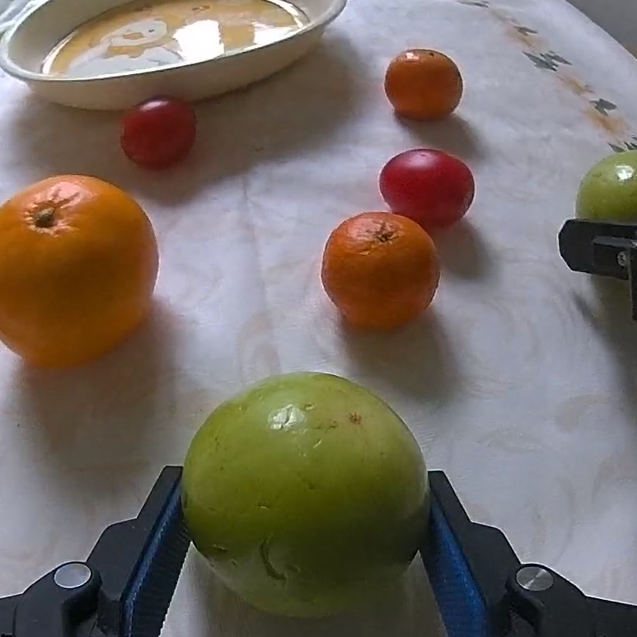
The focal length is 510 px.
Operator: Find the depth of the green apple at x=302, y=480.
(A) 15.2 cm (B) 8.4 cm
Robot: (B) 8.4 cm
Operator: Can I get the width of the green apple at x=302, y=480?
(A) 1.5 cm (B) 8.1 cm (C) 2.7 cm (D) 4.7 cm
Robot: (D) 4.7 cm
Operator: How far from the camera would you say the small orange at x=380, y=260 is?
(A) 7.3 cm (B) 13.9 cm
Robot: (B) 13.9 cm
